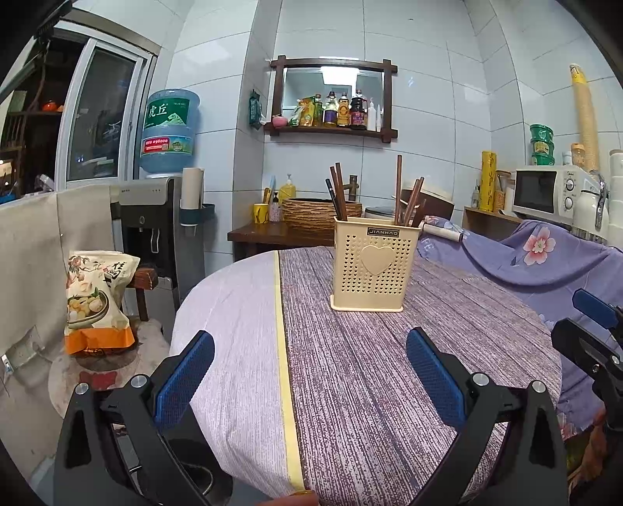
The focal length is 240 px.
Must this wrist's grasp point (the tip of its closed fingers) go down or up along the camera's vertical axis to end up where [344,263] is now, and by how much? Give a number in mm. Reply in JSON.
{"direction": "up", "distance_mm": 32}

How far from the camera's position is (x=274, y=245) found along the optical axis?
3.491ft

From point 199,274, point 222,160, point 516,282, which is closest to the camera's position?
point 516,282

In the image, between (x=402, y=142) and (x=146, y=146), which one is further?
(x=402, y=142)

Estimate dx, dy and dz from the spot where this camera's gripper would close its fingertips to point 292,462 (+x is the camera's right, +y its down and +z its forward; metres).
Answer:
(-0.015, 0.130, 0.013)

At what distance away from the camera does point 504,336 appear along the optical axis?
0.998ft

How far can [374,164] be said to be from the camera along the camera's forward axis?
1.28 metres

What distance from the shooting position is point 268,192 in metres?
1.34

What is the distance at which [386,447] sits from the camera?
0.16 m

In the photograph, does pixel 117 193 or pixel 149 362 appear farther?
pixel 117 193

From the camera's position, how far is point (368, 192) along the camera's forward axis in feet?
4.38

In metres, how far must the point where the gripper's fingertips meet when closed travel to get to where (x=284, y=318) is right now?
0.25

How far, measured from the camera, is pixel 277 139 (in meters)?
1.30

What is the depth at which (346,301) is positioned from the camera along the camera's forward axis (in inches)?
16.01

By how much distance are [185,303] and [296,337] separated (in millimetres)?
219

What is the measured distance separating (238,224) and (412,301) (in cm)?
91.8

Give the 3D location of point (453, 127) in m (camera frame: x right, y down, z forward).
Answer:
(0.894, -0.847, 1.131)

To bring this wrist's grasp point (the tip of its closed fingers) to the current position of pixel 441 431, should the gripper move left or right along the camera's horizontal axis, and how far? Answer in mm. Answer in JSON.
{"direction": "right", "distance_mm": 128}

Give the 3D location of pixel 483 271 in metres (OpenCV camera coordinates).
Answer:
(0.663, 0.037, 0.746)

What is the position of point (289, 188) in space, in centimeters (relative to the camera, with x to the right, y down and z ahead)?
(-12.7, -41.9, 131.6)

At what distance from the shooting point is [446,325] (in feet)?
1.17

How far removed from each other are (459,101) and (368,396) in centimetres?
171.0

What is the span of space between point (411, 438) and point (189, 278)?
107.2cm

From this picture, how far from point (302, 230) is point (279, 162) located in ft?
1.84

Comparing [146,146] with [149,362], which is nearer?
[149,362]

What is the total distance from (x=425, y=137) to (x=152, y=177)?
147.6cm

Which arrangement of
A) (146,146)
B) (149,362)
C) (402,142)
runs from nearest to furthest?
(149,362) < (146,146) < (402,142)
